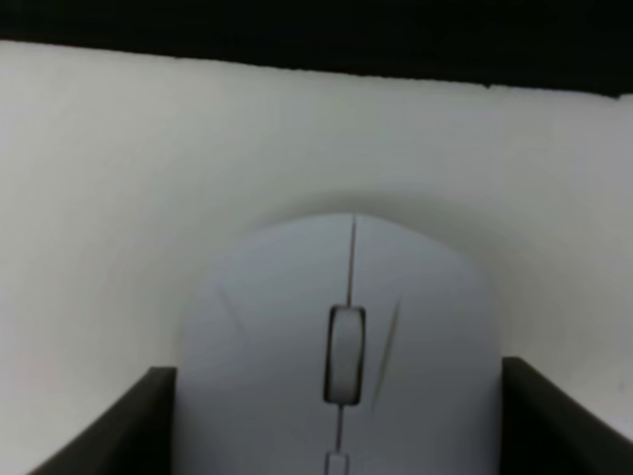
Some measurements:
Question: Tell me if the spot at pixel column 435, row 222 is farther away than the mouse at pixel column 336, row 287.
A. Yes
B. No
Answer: A

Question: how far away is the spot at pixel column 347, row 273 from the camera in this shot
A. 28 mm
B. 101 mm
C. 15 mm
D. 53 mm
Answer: B

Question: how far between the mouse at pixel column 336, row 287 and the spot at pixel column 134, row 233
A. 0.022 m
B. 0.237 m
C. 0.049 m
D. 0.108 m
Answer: C

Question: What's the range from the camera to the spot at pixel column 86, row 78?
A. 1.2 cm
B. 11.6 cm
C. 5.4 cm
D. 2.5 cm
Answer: B

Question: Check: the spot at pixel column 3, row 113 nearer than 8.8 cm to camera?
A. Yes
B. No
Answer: B

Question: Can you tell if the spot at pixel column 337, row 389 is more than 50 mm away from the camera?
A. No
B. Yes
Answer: B

